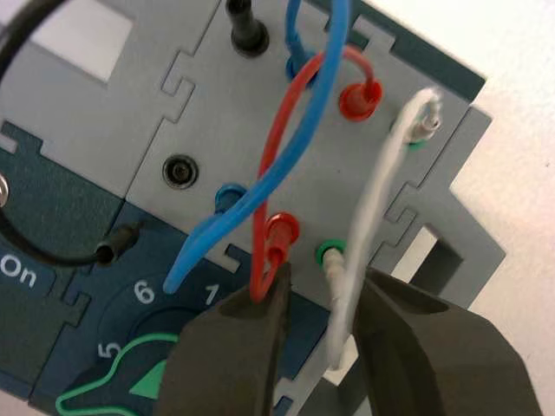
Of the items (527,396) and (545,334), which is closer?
(527,396)

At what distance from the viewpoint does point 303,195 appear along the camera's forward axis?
14.6cm

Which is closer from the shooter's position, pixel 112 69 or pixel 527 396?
pixel 527 396

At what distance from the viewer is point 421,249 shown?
9.01 inches

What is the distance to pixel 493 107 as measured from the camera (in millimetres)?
214

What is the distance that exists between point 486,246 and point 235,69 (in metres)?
0.121

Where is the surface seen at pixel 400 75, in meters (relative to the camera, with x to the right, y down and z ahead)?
(0.046, -0.049, 0.134)

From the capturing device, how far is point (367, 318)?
10.7 cm

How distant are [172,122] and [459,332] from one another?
11.9 centimetres

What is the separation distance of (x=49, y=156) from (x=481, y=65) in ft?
0.745

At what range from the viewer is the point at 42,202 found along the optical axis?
15.3 cm

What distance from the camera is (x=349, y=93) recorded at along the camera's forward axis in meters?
0.132

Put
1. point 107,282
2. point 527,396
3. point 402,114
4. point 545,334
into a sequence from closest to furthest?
1. point 527,396
2. point 402,114
3. point 107,282
4. point 545,334

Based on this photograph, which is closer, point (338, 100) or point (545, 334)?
point (338, 100)

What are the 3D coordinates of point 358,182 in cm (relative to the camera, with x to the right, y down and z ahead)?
(3.2, -1.0, 14.3)

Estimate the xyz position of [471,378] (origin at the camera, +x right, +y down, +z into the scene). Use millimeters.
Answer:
(37, 33, 68)

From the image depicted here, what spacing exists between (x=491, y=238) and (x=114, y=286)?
0.516 feet

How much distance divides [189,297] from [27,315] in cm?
7.2

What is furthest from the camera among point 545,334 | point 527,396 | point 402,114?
point 545,334

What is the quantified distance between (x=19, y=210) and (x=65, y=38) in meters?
0.070

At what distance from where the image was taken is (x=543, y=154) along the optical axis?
0.217m

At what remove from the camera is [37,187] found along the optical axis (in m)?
0.152

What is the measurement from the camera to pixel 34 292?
0.529 feet
